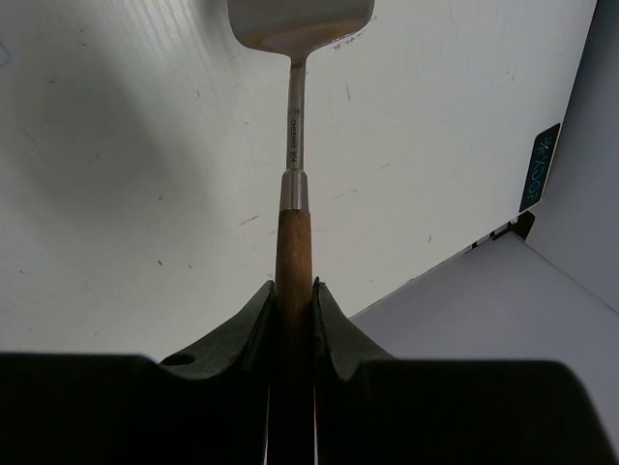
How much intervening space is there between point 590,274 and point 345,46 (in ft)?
1.241

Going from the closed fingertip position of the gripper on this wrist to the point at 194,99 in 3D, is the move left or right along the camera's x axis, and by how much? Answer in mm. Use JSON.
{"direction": "left", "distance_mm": 58}

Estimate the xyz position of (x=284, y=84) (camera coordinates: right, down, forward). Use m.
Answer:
(-0.015, -0.093, 0.230)

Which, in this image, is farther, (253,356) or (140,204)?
(140,204)

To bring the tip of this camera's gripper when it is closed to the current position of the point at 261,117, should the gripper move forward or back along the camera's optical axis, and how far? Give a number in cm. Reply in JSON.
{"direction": "forward", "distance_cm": 8.7}

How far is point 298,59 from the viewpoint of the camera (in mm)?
148

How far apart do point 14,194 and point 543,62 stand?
1.303ft

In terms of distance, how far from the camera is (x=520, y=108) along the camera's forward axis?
0.344 metres

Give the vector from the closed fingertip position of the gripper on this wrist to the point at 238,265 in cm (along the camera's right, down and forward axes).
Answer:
(-5.1, 0.6, 15.5)

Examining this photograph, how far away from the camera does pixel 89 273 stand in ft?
0.814

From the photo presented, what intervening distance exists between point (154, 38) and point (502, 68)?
0.263m

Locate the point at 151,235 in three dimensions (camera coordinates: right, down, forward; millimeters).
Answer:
(-106, -2, 252)

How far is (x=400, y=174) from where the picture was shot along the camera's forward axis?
0.325 m

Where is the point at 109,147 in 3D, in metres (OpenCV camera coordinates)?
(-0.110, -0.050, 0.207)

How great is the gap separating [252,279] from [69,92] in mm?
188

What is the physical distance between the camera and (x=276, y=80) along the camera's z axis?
22.6 centimetres

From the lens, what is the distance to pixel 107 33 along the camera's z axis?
176 mm

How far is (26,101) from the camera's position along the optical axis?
17.8 centimetres

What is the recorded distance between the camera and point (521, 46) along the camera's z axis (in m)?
0.297

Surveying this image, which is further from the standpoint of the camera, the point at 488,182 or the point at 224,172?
the point at 488,182

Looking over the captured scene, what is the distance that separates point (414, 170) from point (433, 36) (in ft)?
0.351

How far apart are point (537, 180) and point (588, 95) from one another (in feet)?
0.321

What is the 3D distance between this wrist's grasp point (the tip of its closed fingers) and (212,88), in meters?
0.128

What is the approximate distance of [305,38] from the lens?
0.146 m

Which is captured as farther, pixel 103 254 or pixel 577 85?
pixel 577 85

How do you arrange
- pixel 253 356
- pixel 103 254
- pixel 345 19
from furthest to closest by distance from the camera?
pixel 103 254 → pixel 345 19 → pixel 253 356

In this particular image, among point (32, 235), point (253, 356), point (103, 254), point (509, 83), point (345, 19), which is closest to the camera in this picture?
point (253, 356)
